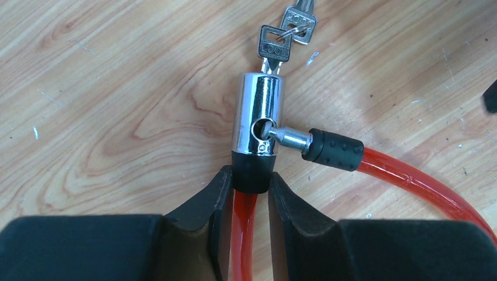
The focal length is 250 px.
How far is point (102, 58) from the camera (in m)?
0.140
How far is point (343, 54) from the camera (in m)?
0.142
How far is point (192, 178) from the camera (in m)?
0.153
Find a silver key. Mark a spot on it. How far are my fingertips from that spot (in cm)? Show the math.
Where the fingertips would meet: at (251, 174), depth ~ 14.9 cm
Silver key: at (299, 17), depth ~ 13.1 cm
Forward = object depth - fingertip depth = 13.1 - 14.9 = -1.8 cm
Right of the fingertips ~ 2.5 cm
Down from the fingertips ~ -8.4 cm
Distance = sqrt(forward**2 + right**2 + down**2) = sqrt((-1.8)**2 + 2.5**2 + (-8.4)**2) = 8.9 cm
